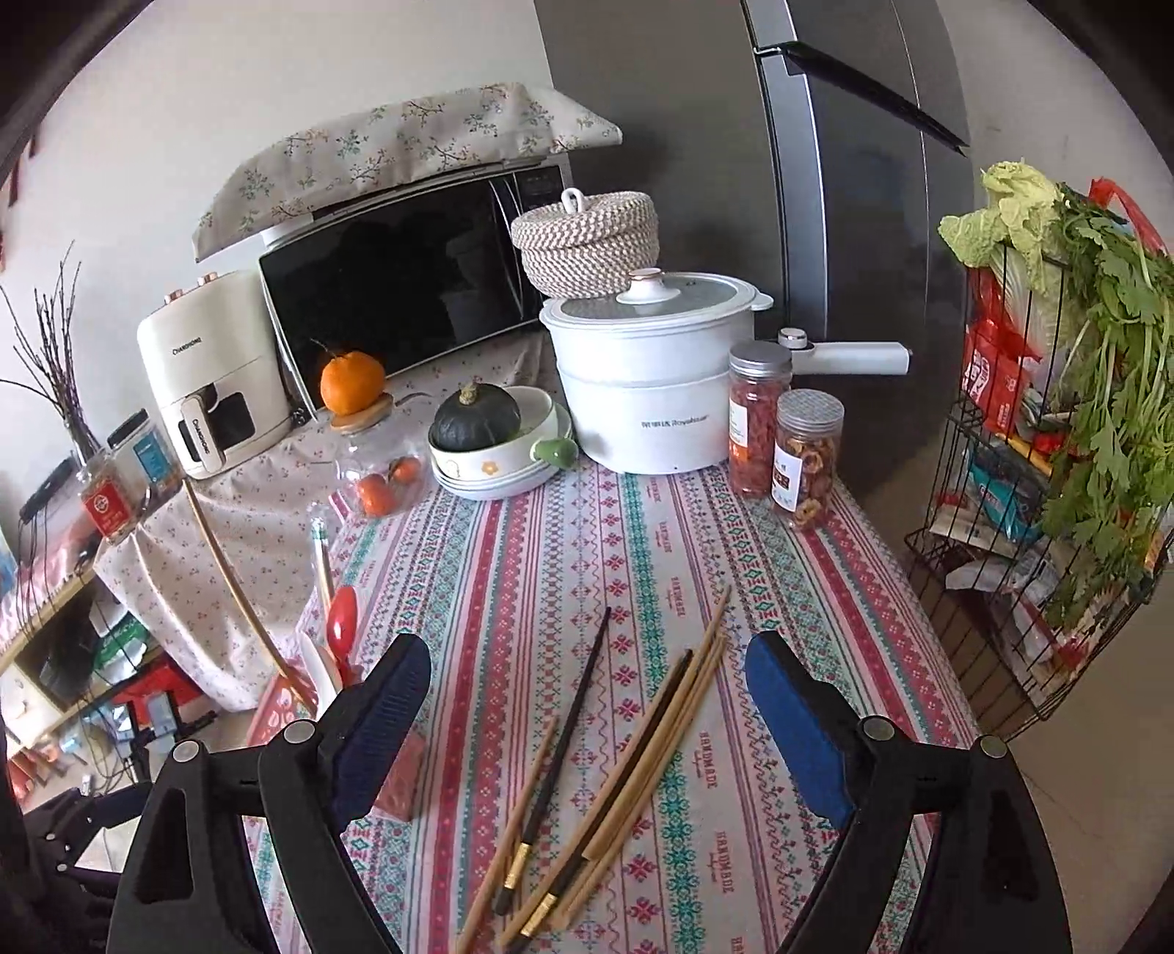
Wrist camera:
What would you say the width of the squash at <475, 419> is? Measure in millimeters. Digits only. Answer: 100
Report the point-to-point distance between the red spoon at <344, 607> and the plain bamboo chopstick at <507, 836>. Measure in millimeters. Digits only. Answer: 168
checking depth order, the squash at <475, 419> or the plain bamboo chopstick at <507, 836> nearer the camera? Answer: plain bamboo chopstick
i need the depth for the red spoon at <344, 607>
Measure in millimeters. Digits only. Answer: 202
